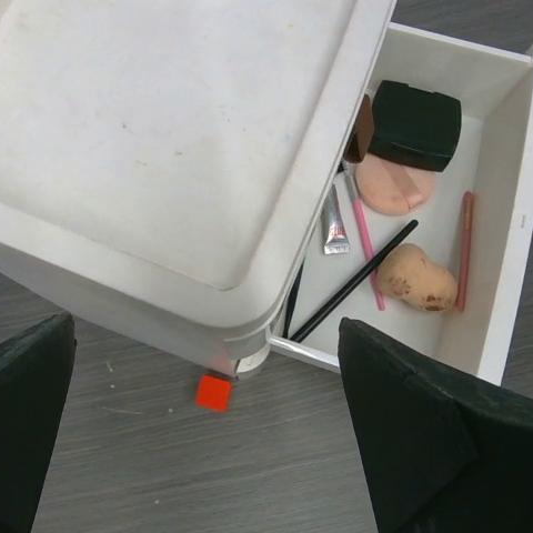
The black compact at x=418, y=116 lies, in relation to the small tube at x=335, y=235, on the right side of it in the image.
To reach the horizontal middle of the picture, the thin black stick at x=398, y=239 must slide left.
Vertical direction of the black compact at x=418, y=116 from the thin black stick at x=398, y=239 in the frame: up
